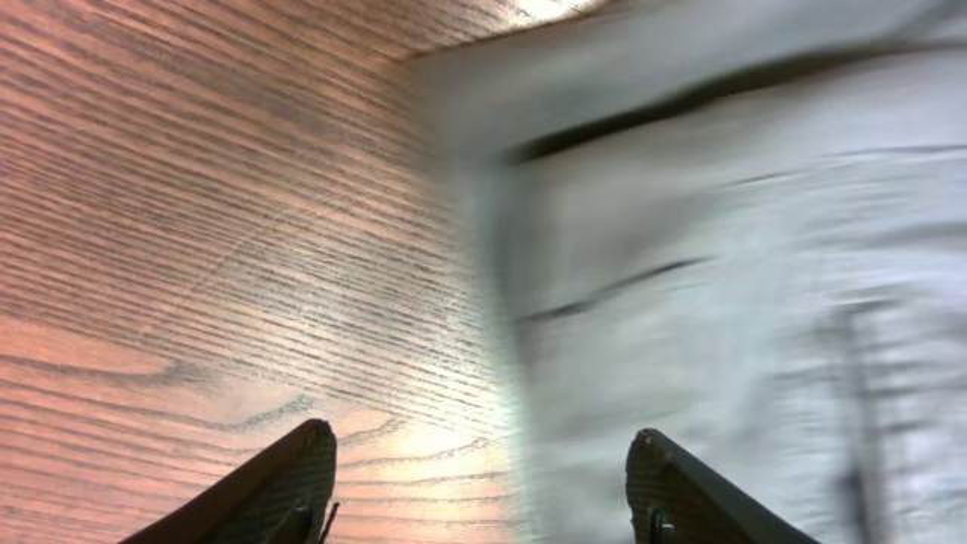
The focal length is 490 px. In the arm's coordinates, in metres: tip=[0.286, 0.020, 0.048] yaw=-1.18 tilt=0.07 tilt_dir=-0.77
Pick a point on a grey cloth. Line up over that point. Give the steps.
Grey cloth: at (722, 250)
Where the gripper would land: (469, 302)
Gap right in the picture ~ 0.077 m
Gap up in the picture ~ 0.016 m
Picture right, in the arm's axes = (cos(yaw), sin(yaw)) = (cos(-1.18), sin(-1.18)) = (0.381, -0.925)
Picture up, in the arm's axes = (-sin(yaw), cos(yaw)) = (0.925, 0.381)
Move = gap right * picture right + gap up * picture up = 0.077 * (0.381, -0.925) + 0.016 * (0.925, 0.381) = (0.044, -0.065) m
Target = tip + move = (0.286, 0.020) + (0.044, -0.065) = (0.330, -0.045) m
Length of the move = sqrt(0.044**2 + (-0.065)**2) = 0.078 m
Lined up already (within 0.02 m)? 0.078 >= 0.02, so no
